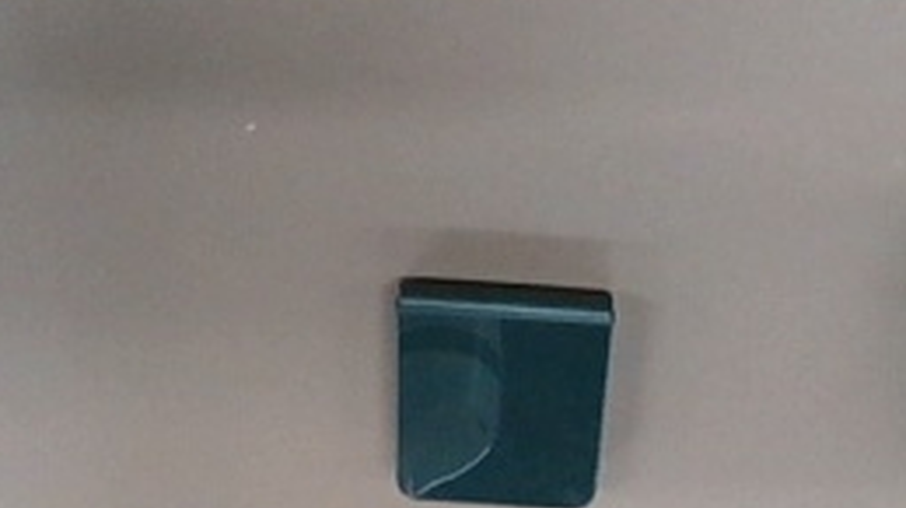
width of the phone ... 0.071 m
